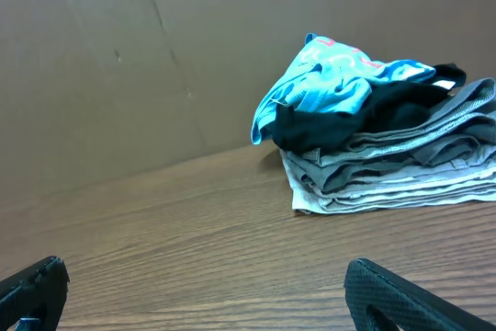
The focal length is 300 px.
Q: Based on the hand-eye camera, up or down to aim at the light blue T-shirt @ (332,74)?
A: up
Q: Give the straight-line distance between the small white tag @ (445,84) and the tool tip. Round it.
A: 17 in
Q: how far forward must the claw go to be level with the light blue T-shirt @ (332,74)
Round it.
A: 12 in
Q: Estimate how far the black garment @ (399,102) sits to the left or right of the gripper tips. Round it.
A: right 9 in
Q: how far left-right is the light blue T-shirt @ (332,74) relative to the hand
Round it.
A: right 6 in
Q: Along the direction of approach, how far does the black garment @ (399,102) lie ahead of the tips? Round it.
A: 11 in
